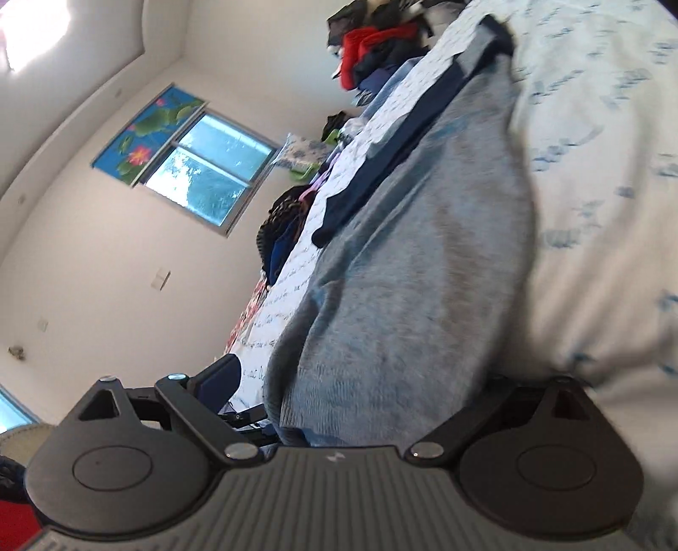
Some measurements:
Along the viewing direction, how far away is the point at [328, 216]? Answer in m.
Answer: That's 0.558 m.
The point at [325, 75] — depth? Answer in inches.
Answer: I'd say 100.0 in.
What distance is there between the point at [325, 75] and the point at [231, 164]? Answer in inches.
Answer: Around 49.0 in.
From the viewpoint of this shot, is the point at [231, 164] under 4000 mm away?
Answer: yes
